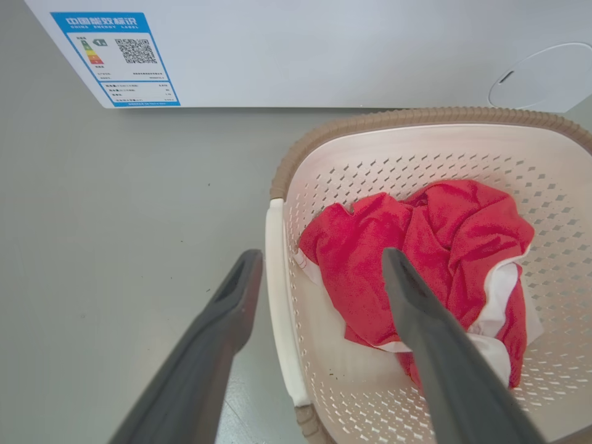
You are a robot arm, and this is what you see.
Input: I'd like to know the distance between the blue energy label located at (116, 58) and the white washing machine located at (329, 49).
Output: Best guess: 20 centimetres.
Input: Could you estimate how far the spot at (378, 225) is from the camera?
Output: 31 centimetres.
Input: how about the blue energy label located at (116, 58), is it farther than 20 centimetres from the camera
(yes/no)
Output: Yes.
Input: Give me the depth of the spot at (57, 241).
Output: The spot at (57, 241) sits about 34 centimetres away.
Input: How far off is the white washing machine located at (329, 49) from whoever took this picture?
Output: Roughly 30 centimetres from the viewpoint.
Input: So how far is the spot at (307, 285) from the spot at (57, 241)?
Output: About 27 centimetres, straight-line.
